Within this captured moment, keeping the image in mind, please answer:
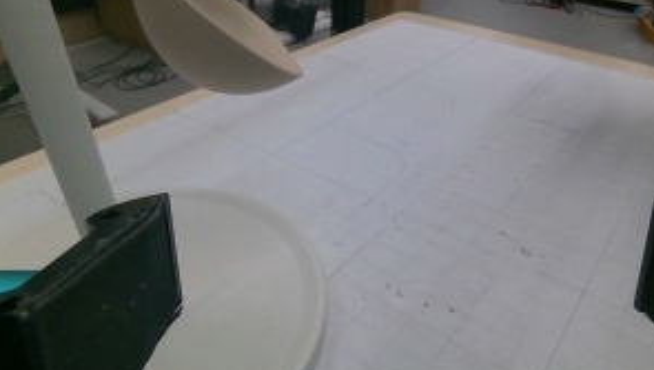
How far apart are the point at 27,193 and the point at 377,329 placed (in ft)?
0.911

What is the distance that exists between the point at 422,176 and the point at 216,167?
164 millimetres

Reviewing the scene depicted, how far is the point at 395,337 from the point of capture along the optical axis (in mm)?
253

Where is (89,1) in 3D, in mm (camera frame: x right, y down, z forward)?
(-1146, -893, 2410)

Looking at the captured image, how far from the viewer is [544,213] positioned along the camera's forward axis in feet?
1.093

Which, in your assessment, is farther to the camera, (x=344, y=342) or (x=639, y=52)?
(x=639, y=52)

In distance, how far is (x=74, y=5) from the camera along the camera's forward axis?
237.3 cm

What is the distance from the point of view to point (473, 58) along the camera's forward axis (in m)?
0.583

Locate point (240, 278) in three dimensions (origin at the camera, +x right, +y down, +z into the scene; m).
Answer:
(-0.048, 0.053, 0.277)

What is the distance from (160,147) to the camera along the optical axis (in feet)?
1.369

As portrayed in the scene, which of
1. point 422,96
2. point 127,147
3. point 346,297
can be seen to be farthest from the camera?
point 422,96

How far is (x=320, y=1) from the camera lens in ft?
8.771

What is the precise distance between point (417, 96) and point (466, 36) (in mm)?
216

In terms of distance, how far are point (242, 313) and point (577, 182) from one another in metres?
0.273

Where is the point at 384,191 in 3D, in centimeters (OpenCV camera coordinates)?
(4.4, 0.5, 36.0)

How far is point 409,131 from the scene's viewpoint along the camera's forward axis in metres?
0.433

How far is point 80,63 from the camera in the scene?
89.18 inches

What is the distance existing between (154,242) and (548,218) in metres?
0.312

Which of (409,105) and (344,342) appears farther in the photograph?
(409,105)

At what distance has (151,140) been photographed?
1.401 ft

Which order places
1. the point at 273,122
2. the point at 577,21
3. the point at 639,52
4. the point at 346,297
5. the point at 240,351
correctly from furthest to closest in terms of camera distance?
the point at 577,21 > the point at 639,52 > the point at 273,122 > the point at 346,297 > the point at 240,351
